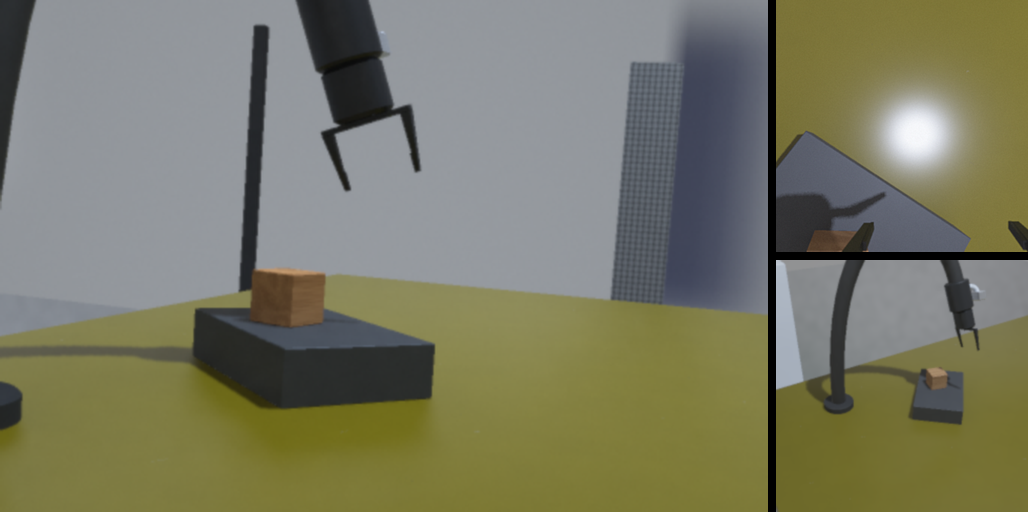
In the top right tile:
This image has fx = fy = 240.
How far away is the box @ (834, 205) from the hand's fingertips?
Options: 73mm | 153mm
153mm
